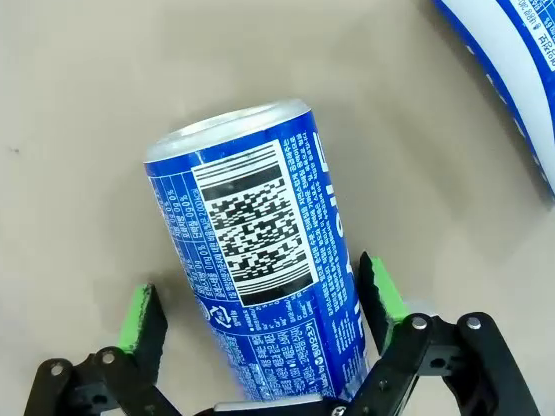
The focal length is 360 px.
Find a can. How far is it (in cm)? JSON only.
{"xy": [241, 183], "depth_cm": 8.6}
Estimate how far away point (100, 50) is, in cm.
12.8
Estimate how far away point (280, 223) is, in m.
0.089
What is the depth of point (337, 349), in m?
0.102
